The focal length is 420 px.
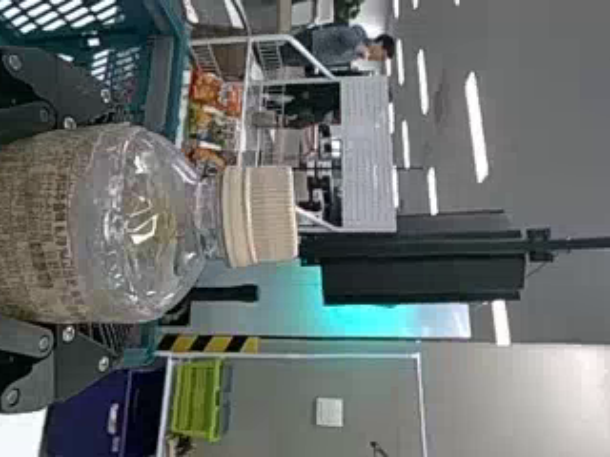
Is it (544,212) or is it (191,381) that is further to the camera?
(544,212)

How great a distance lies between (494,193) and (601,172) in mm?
1546

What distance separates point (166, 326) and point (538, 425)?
6.218ft

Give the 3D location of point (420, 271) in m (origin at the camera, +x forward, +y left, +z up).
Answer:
(1.482, -0.407, -0.152)

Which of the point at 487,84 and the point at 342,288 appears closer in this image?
the point at 342,288

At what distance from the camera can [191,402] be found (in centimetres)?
180.4

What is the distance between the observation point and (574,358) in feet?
6.469

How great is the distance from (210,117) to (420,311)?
4.762 ft

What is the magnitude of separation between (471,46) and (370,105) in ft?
12.075

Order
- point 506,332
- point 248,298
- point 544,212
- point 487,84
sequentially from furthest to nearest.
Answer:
point 487,84, point 506,332, point 544,212, point 248,298

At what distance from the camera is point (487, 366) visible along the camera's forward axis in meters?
1.998

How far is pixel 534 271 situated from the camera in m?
3.087

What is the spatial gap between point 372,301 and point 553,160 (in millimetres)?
2189

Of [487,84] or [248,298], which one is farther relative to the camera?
[487,84]

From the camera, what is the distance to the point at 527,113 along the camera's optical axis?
131.84 inches

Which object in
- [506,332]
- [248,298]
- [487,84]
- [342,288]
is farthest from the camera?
[487,84]

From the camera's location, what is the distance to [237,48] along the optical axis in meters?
2.272

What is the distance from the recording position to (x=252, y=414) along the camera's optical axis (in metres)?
2.051

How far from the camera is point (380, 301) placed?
1535 millimetres

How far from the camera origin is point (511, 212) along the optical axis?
358.9 centimetres

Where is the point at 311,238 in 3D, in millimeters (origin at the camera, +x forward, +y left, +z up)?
(1485, -22, -37)

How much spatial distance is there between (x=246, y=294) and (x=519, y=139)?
2890 mm

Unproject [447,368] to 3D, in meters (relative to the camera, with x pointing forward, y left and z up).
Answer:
(2.015, -0.682, -0.675)
